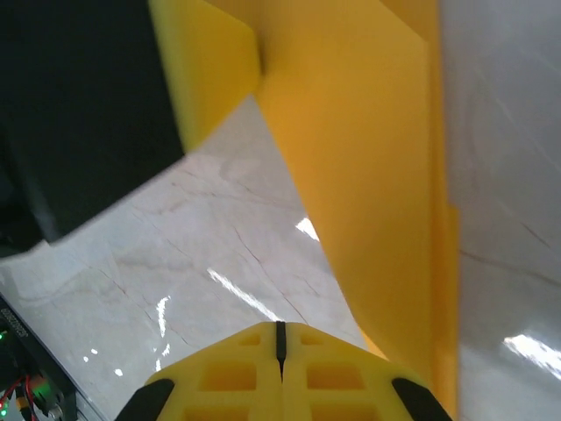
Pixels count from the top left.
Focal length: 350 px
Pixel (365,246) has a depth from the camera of 10 cm.
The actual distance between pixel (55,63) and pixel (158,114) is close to 2 cm.
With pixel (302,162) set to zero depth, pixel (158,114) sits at -3 cm.
